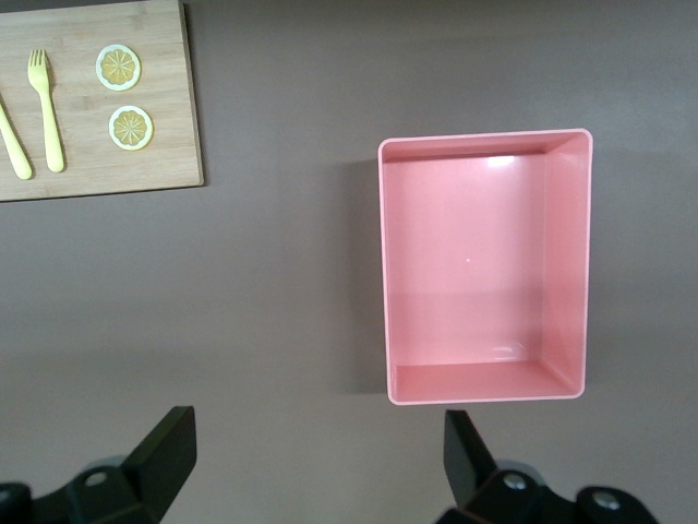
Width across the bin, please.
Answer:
25.9 cm.
